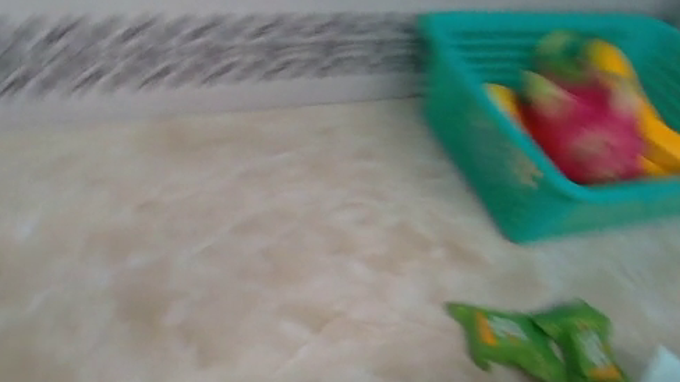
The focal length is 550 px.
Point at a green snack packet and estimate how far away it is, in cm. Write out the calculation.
Pixel: (507, 339)
Opposite edges: (503, 364), (513, 313)
Size in pixels = sqrt((513 - 503)^2 + (364 - 313)^2) = 52 px
Actual size: about 4.2 cm
Depth = focal length * actual size / size in pixels = 550 * 4.2 / 52 = 44.4 cm
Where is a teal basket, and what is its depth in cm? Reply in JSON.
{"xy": [532, 209], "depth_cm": 46.2}
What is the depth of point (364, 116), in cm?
59.4
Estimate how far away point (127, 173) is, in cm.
47.9
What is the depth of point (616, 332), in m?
0.466
